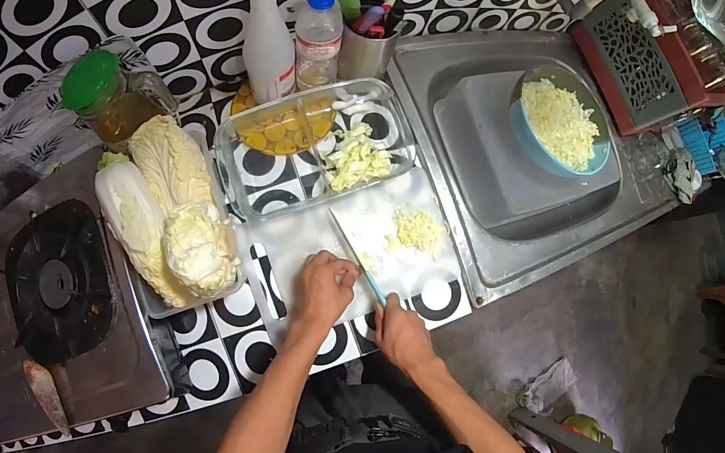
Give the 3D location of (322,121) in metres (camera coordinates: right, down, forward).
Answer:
(-0.065, -0.176, 0.580)

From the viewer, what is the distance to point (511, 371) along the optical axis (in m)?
1.394

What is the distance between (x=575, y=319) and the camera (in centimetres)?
147.9

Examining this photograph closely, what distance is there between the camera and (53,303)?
1.236 feet

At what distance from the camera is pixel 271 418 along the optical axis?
0.341 m

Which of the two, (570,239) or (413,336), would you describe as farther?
(570,239)

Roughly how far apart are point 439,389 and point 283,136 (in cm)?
44.3

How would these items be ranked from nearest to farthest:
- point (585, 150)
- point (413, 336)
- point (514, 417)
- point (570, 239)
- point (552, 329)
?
point (413, 336)
point (585, 150)
point (570, 239)
point (514, 417)
point (552, 329)

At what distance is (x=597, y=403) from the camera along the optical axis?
1.432m

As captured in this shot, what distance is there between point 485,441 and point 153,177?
0.526 m

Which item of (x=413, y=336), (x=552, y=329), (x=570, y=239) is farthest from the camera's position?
(x=552, y=329)

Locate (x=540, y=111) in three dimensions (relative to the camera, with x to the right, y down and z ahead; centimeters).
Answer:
(30.8, -20.8, 54.9)

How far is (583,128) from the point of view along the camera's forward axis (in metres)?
0.551

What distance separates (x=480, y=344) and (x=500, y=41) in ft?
3.829

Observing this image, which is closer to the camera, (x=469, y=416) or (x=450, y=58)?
(x=469, y=416)

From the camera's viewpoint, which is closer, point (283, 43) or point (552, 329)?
point (283, 43)

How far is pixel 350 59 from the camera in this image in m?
0.517

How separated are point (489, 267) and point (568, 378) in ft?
4.328

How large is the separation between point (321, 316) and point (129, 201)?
28.9 centimetres

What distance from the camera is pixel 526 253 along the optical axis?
1.985 ft

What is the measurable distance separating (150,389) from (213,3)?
519 mm

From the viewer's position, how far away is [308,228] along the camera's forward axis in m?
0.559

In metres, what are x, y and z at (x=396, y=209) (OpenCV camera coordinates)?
(0.054, -0.028, 0.578)
